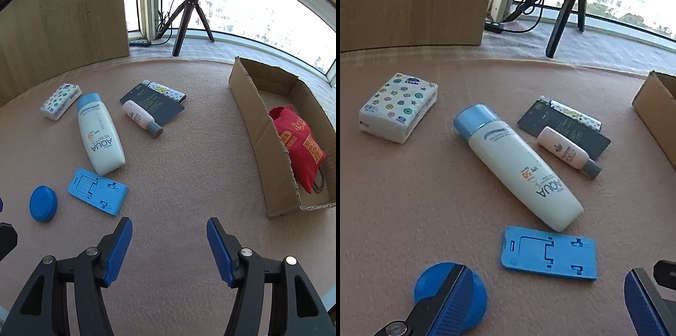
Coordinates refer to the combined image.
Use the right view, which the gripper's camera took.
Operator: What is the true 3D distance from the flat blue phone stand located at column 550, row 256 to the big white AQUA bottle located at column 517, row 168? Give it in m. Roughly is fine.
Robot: Estimated: 0.08 m.
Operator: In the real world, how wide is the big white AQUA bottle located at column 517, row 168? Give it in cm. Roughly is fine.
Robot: It's about 4 cm across.
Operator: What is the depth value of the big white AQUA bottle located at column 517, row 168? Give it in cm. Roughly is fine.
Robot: It's 24 cm away.
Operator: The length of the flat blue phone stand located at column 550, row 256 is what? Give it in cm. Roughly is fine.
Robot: Looks like 8 cm.
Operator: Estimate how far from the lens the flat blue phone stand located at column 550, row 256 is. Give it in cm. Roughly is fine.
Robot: Maybe 23 cm.
